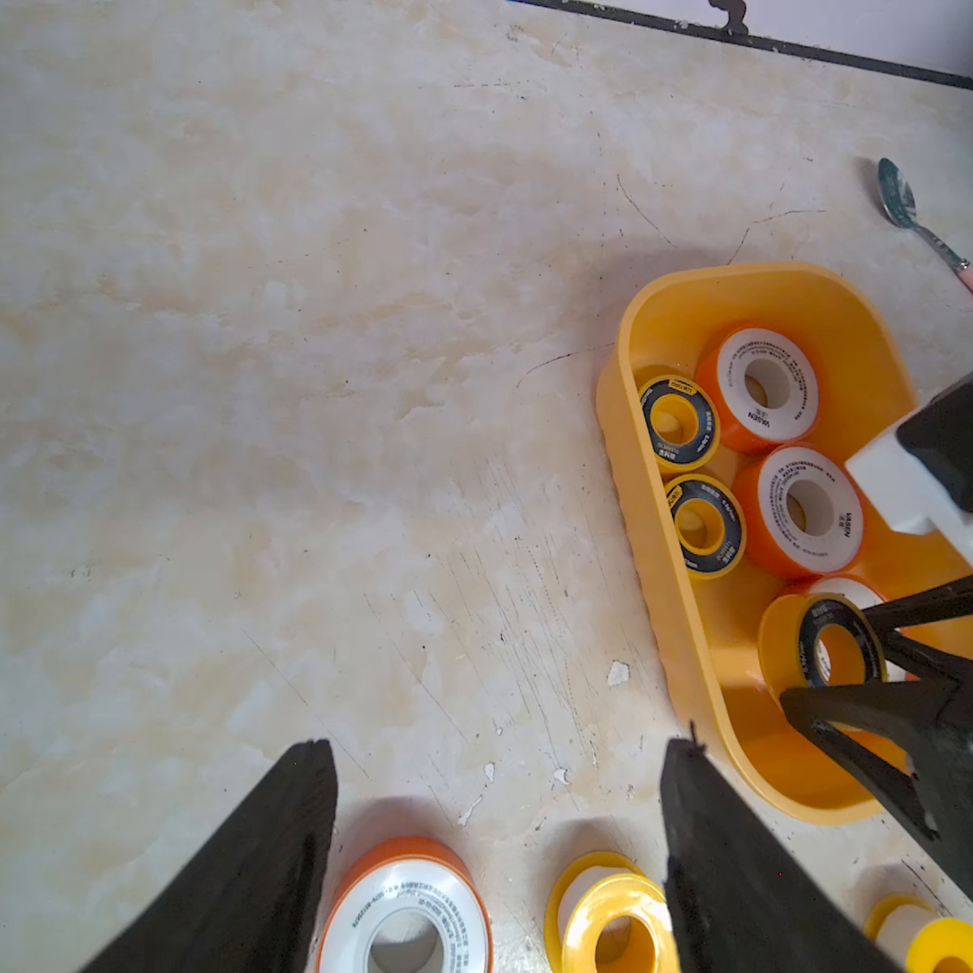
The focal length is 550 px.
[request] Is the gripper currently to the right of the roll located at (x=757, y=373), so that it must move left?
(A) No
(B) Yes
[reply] A
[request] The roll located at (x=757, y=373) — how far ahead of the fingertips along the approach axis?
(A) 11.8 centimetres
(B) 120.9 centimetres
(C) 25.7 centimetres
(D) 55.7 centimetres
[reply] C
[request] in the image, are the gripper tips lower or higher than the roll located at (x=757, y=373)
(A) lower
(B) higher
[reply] A
